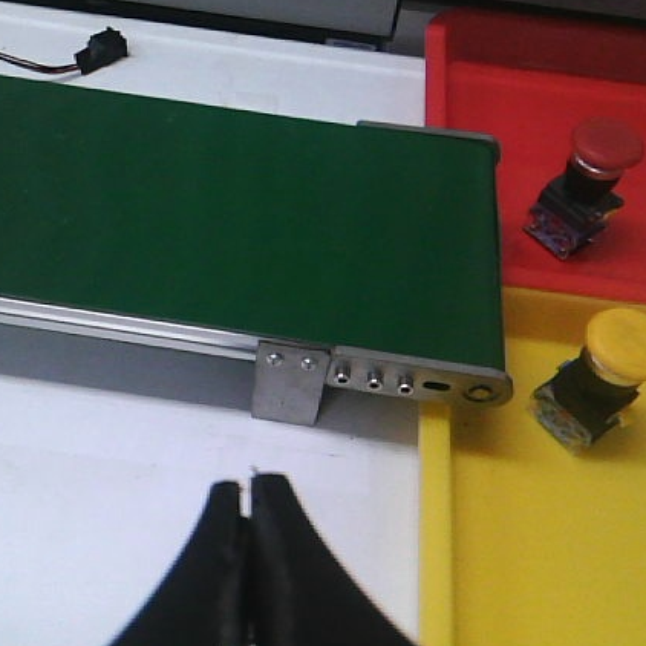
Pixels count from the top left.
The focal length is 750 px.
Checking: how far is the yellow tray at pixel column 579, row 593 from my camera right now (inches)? 13.5 in
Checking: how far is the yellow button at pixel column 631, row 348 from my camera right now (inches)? 13.0 in
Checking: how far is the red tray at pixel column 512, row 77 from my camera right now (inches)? 21.9 in
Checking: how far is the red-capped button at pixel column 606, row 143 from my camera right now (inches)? 15.9 in
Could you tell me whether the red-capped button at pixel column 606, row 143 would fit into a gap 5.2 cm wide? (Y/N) Y
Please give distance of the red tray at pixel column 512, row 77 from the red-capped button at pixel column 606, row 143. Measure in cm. 17.6 cm
